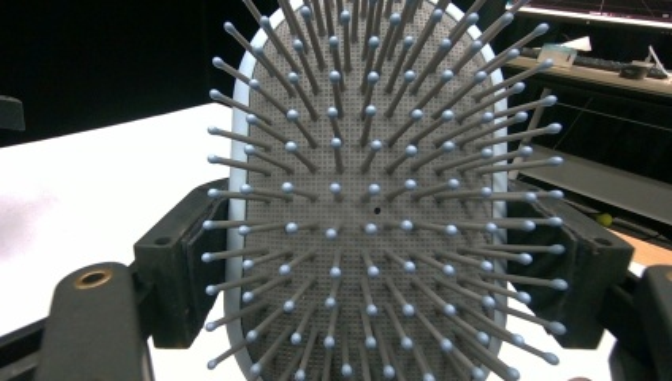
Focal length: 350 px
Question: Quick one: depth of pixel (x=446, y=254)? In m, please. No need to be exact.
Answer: 0.08 m

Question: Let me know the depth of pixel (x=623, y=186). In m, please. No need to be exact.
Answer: 1.37 m

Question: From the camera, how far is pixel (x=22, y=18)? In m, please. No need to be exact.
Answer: 0.84 m

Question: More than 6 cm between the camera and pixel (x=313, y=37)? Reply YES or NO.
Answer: YES

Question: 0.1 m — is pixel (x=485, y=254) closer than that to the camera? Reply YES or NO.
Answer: YES

